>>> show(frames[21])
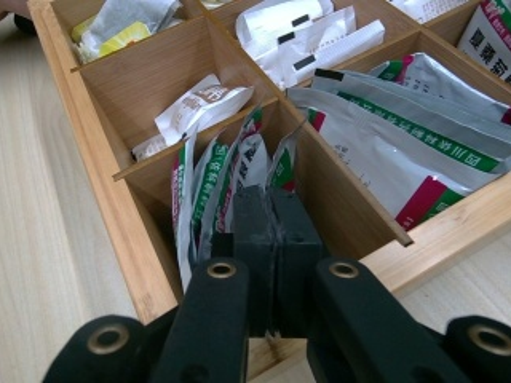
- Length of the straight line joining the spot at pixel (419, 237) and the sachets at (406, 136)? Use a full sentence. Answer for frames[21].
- Between the spot at pixel (419, 237) and the sachets at (406, 136), the distance is 37 mm.
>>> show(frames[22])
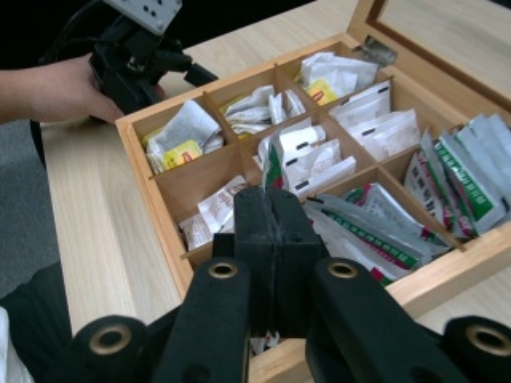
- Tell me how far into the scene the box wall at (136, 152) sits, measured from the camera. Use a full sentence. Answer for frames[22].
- Along the camera's viewing axis, the box wall at (136, 152) is 260 mm out.
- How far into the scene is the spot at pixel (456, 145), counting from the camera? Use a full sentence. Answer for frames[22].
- The camera sees the spot at pixel (456, 145) at a depth of 227 mm.
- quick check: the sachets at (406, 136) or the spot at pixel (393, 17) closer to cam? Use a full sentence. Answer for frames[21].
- Comparing how far the sachets at (406, 136) and the spot at pixel (393, 17) are from the camera, the nearer is the sachets at (406, 136).
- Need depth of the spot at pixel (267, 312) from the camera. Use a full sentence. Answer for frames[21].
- The spot at pixel (267, 312) lies at roughly 81 mm from the camera.
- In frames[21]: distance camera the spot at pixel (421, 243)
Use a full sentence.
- In camera coordinates, the spot at pixel (421, 243) has a depth of 105 mm.
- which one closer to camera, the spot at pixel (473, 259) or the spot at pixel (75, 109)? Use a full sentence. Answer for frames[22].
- For the spot at pixel (473, 259) versus the spot at pixel (75, 109), closer to the camera is the spot at pixel (473, 259).
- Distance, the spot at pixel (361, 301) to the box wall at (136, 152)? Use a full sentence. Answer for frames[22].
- Going straight from the spot at pixel (361, 301) to the box wall at (136, 152) covers 231 mm.
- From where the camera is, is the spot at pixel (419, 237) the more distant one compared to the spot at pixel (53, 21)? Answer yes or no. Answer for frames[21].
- No
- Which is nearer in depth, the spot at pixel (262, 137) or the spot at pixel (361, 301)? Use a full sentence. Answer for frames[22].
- Depth-wise, of the spot at pixel (262, 137) and the spot at pixel (361, 301), the nearer is the spot at pixel (361, 301).
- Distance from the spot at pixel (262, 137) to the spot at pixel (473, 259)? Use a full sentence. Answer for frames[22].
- The spot at pixel (473, 259) and the spot at pixel (262, 137) are 155 mm apart.
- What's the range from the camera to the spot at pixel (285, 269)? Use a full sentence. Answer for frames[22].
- From the lens, the spot at pixel (285, 269) is about 80 mm away.
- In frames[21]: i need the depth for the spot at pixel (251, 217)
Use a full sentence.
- The spot at pixel (251, 217) has a depth from the camera of 90 mm.
